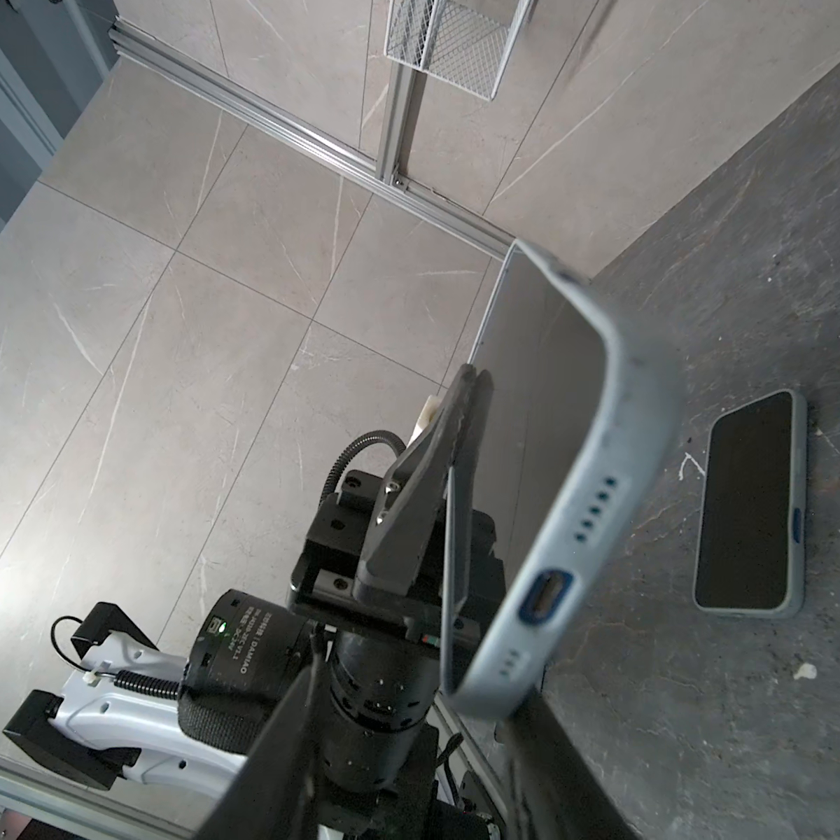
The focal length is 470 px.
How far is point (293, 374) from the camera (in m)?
0.797
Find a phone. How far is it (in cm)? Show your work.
Position in the image: (752, 540)
Endpoints: (747, 616), (752, 401)
Size in the image = √((752 - 747)² + (616 - 401)²) = 215 px
Real size ≈ 14.8 cm
Distance = focal length · real size / size in the image = 470 · 14.8 / 215 = 32.4 cm
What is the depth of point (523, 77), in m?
0.613
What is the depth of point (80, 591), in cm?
68.9
